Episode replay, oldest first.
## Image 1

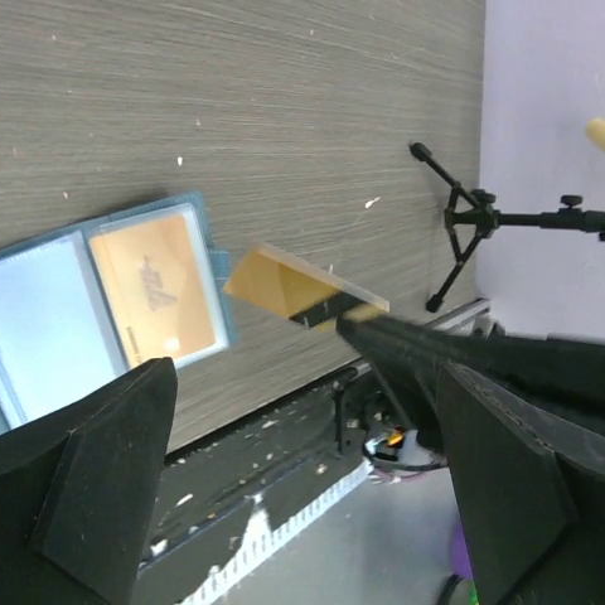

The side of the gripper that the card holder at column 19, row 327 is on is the left.
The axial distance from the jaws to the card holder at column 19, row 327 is 8 cm.
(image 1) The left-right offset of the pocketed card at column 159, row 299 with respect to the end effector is 9 cm to the left.
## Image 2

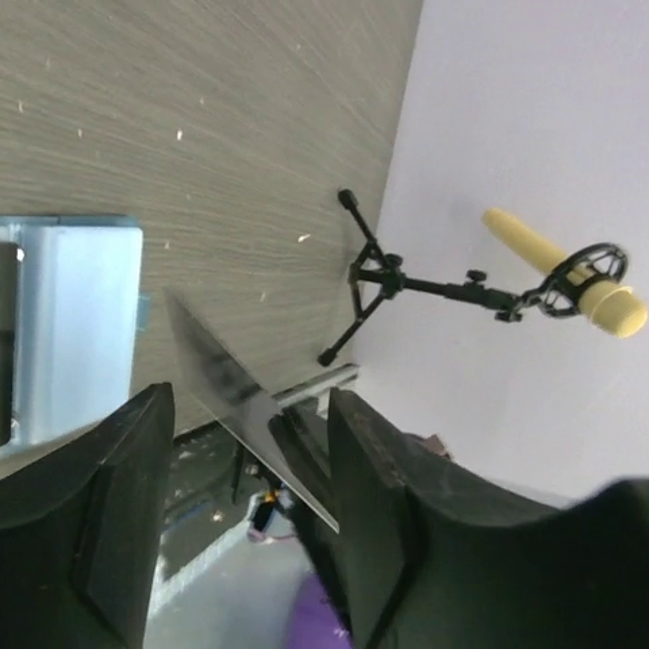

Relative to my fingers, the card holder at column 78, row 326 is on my left.
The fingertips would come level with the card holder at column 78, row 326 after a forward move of 9 cm.
